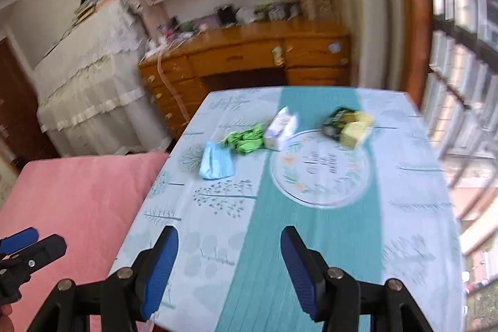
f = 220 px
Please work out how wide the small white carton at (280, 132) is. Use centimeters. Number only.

5.4

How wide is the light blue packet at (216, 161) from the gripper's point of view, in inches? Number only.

2.6

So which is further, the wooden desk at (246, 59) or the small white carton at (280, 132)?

wooden desk

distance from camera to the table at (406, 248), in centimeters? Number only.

24.6

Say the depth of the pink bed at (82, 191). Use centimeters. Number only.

77.5

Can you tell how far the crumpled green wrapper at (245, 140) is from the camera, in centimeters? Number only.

44.3

